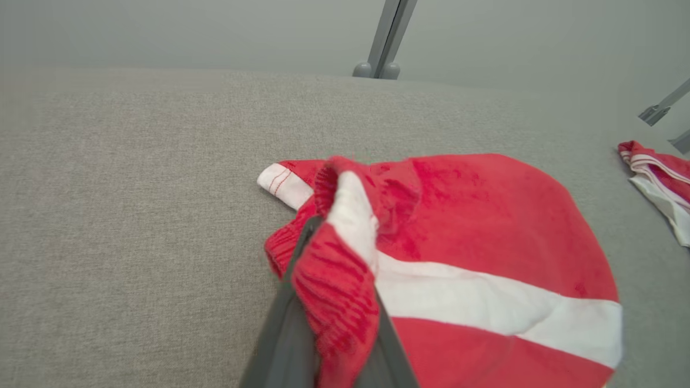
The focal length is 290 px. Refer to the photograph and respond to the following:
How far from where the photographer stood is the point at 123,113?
0.811 ft

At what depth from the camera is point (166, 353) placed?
0.150 m

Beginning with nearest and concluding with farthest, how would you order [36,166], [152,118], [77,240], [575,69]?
[77,240] → [36,166] → [152,118] → [575,69]

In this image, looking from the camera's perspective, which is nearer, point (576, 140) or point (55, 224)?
point (55, 224)

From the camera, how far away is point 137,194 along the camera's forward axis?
0.199m

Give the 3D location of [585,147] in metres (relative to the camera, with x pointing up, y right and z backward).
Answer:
(0.060, 0.307, -0.373)

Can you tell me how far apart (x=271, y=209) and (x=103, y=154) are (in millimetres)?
142

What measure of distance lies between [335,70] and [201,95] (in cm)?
40.6

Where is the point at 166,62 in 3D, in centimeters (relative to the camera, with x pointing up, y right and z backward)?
(25.1, -34.0, -52.5)

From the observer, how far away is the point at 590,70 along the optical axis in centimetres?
78.0

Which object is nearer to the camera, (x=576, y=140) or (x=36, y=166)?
(x=36, y=166)

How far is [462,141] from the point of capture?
315 mm

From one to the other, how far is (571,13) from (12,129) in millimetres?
953

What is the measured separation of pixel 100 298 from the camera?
0.157m

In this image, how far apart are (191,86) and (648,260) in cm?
48.1

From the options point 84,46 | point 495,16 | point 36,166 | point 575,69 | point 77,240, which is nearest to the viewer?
point 77,240

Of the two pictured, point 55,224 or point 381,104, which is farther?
point 381,104

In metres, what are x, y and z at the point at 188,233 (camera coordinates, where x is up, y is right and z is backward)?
(-0.026, -0.104, -0.190)

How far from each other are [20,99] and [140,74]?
0.343ft

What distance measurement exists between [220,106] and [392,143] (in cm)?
17.3

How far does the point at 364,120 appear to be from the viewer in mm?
304

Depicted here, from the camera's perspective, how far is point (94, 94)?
25.7 centimetres

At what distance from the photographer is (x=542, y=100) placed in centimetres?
44.3
